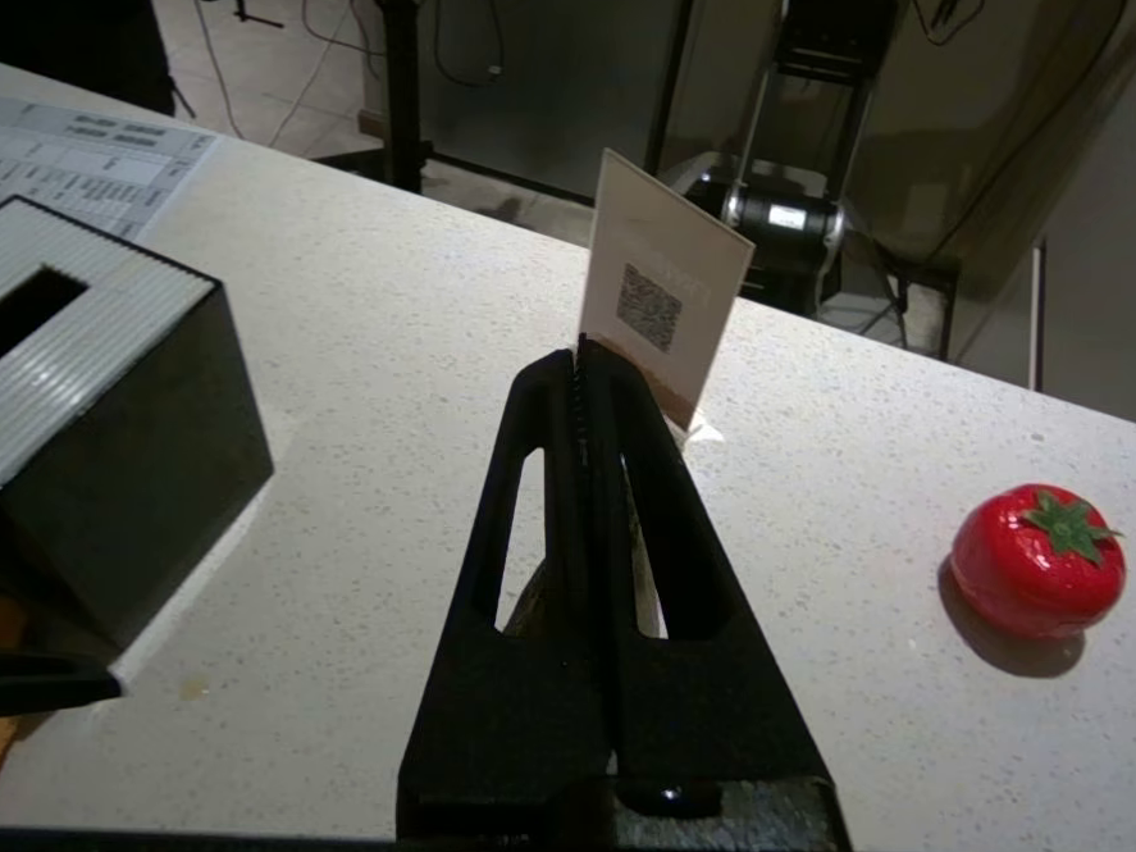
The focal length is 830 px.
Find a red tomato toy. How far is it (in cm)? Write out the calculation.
Location: (1038, 561)
Edges: (985, 617), (1094, 508)
Span in the image = sqrt((1094 - 985)**2 + (617 - 508)**2) = 154 px
True span ~ 7.9 cm
Depth = focal length * true span / span in the image = 830 * 7.9 / 154 = 42.6 cm
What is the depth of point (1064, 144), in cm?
133.7
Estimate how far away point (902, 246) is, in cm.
179.1
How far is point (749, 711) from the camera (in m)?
0.074
